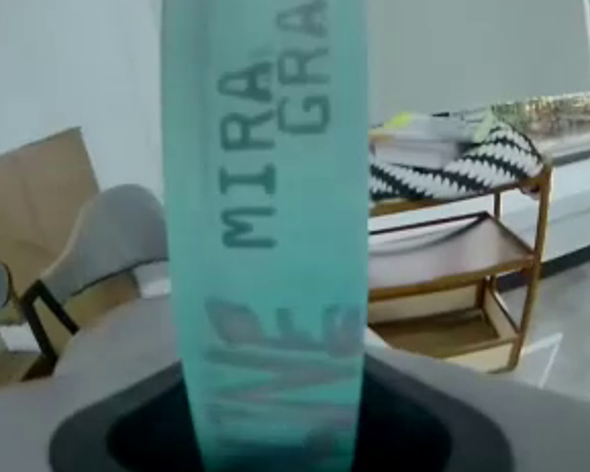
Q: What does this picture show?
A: It shows a teal object with dark lettering held upright close to the camera in a room with a grey chair and a shelf unit.
Q: Can you tell me whether the surface at <25, 113> or the teal volume near <262, 180> is closer to the camera?
A: the teal volume near <262, 180>
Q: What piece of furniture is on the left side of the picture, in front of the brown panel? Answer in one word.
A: Chair
Q: Depth reading at the surface at <388, 27> (centimetres)?
A: roughly 91.7cm
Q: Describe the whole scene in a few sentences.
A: A teal object with dark lettering stands upright in the middle of the view, close to the camera, with dark gripper parts on either side of its base. Behind it on the left are a grey chair and a brown panel that looks like cardboard. On the right is a wooden-framed shelf unit with a black and white patterned item on top.
Q: How much farther from the viewer is the surface at <548, 45> than the surface at <292, 109> (centimetres)?
A: roughly 87.6cm
Q: Judging from the image, how far is the surface at <388, 27> from the teal volume near <262, 180> (centimetres)?
A: roughly 117.4cm
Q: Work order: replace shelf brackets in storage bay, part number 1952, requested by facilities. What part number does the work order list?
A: Part number 1952
